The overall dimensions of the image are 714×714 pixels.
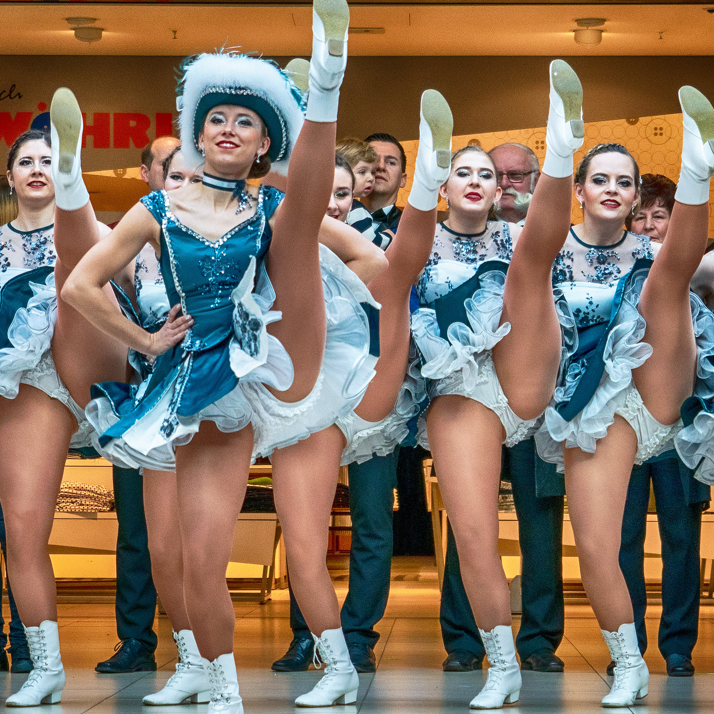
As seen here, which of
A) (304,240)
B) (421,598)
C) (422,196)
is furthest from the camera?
(421,598)

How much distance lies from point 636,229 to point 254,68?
10.4ft

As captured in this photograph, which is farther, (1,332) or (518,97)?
(518,97)

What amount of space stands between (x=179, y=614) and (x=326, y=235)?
1373mm

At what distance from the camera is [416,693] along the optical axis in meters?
6.70

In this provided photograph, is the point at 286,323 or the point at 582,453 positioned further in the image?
the point at 582,453

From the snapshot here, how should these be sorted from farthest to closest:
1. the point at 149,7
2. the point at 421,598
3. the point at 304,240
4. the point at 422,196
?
the point at 149,7 → the point at 421,598 → the point at 422,196 → the point at 304,240

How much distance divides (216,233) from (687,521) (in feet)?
9.81

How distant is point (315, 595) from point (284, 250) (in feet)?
4.73

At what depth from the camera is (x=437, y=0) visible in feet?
47.4

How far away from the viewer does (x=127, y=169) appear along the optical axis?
17.1m

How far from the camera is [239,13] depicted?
14.9 meters

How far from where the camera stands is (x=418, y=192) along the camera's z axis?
611cm

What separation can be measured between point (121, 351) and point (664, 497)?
2118 millimetres

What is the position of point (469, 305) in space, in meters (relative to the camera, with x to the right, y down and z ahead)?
(0.32, -0.15, 6.53)

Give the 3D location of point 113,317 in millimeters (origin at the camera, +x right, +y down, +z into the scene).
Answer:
(-553, -90, 5228)

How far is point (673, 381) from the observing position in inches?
246

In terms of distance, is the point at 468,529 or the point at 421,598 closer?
the point at 468,529

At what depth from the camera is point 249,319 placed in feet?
16.3

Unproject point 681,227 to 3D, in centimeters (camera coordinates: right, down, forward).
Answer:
(82, -33, 578)

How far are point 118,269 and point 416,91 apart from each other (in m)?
12.1

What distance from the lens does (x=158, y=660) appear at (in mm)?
8131

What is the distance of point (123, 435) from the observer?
504 cm
